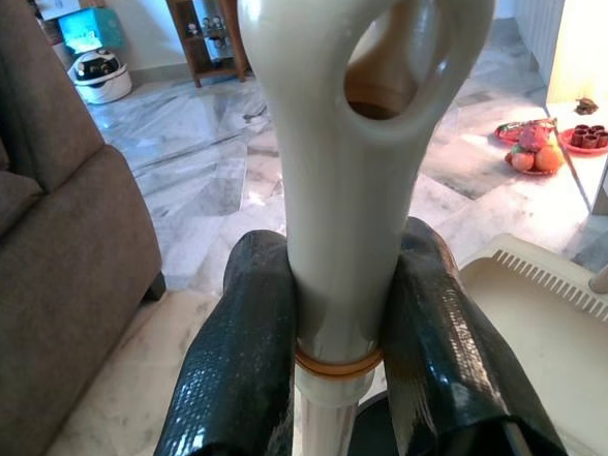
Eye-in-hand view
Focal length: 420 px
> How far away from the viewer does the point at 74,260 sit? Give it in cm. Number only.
82.8
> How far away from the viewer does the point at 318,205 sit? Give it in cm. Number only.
6.7
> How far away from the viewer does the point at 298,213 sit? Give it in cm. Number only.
7.2
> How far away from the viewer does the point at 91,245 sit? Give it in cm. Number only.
85.6
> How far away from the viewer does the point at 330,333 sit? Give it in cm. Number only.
8.6
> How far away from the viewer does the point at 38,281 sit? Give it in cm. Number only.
77.8
